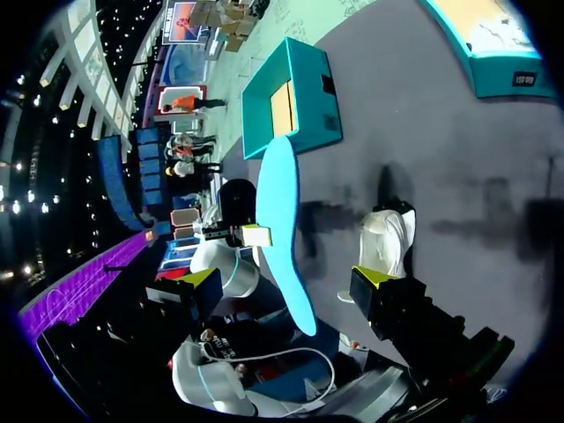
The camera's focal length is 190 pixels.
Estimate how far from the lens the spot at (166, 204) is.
6.34 m
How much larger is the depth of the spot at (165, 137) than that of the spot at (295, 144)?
5.58 m
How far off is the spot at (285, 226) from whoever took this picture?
0.19 m
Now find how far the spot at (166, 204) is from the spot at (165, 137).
2.71 m
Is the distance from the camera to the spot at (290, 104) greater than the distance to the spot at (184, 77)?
no
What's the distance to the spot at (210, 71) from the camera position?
5.97 m
